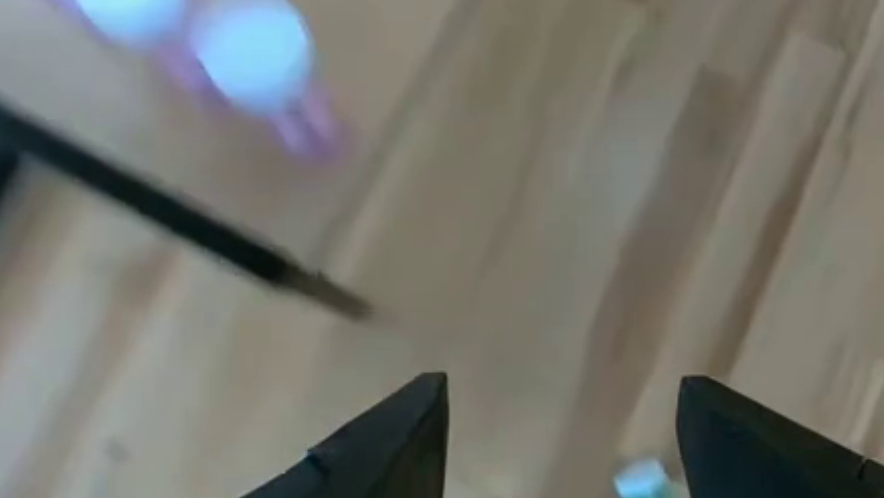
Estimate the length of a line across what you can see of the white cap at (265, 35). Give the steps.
Actual size ≈ 2.6 cm
Edge pixels: (211, 77), (297, 12)
Size in the image = √((297 − 211)² + (77 − 12)²) = 108 px
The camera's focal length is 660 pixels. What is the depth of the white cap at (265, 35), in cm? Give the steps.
Distance = focal length × actual size / size in the image = 660 × 2.6 / 108 = 15.9 cm
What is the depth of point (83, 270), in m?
0.357
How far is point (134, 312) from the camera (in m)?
0.358
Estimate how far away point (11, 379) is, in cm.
35.0
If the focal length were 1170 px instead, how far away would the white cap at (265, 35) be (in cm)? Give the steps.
Distance = focal length × actual size / size in the image = 1170 × 2.6 / 108 = 28.2 cm
